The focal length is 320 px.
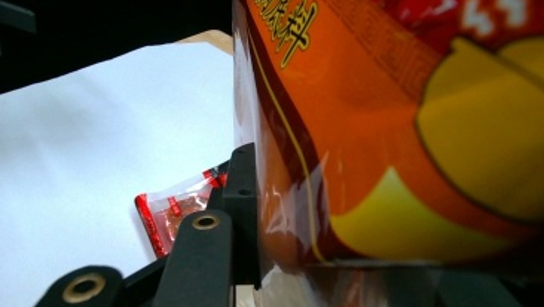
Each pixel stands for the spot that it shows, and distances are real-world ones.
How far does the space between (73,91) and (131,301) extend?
59.0cm

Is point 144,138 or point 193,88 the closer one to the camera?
point 144,138

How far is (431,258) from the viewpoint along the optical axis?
4.6 centimetres

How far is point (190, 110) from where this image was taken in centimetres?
51.1

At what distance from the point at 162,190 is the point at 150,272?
0.341 m

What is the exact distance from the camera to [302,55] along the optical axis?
67mm

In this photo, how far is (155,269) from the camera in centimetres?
7.3

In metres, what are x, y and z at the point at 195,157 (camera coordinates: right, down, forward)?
(-0.104, 0.006, 0.437)

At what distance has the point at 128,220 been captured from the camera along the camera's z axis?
14.42 inches

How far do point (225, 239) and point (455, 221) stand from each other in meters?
0.049

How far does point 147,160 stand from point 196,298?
0.406 m

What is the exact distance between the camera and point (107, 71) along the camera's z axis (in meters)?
0.593

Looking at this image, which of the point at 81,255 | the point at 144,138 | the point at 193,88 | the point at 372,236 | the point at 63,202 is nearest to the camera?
the point at 372,236

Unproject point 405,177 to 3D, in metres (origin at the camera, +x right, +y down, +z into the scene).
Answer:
(0.018, 0.003, 0.043)

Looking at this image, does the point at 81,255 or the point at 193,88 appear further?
the point at 193,88

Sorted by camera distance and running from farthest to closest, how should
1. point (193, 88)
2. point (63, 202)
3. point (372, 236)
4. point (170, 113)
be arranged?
point (193, 88)
point (170, 113)
point (63, 202)
point (372, 236)

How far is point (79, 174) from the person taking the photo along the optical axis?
41.4 centimetres

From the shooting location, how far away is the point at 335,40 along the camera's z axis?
0.190 ft

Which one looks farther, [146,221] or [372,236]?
[146,221]

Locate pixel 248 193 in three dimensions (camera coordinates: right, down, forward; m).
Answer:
(-0.007, 0.011, 0.092)

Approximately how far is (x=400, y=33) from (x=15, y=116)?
0.617 meters

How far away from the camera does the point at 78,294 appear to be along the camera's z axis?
0.059 metres

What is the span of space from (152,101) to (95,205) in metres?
0.209
